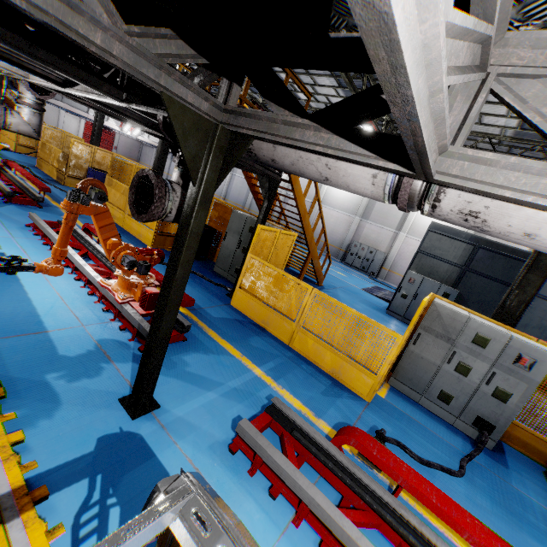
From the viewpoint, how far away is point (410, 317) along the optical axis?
1209cm

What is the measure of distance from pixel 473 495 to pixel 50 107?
46664 millimetres

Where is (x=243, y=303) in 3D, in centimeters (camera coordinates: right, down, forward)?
(-79, 79, 711)

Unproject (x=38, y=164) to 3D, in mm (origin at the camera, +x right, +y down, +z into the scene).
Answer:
(-13075, -6051, 15188)

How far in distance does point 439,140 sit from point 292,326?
5208 millimetres

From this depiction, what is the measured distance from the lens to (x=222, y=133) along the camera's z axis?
258 centimetres

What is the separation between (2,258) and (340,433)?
4908 mm

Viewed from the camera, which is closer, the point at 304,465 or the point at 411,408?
the point at 304,465

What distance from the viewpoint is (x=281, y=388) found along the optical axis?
4.79 meters

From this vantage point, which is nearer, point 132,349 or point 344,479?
point 344,479

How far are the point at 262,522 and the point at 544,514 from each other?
4.72 meters

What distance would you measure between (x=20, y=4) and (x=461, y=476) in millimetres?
6897

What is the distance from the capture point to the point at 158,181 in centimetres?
290

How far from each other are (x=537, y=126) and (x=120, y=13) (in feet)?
13.1

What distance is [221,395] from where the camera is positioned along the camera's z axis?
4.12 m

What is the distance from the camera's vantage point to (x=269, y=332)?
6629 mm

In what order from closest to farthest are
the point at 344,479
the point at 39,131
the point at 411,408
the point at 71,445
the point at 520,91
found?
the point at 520,91, the point at 71,445, the point at 344,479, the point at 411,408, the point at 39,131

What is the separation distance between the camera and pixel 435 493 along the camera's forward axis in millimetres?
3041

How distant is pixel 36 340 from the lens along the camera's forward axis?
3822mm

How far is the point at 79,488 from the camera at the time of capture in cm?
244

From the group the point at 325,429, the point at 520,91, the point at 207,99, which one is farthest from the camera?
the point at 325,429

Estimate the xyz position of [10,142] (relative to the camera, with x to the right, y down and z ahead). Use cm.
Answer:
(-1719, -858, 1789)

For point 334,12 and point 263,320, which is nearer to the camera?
point 334,12
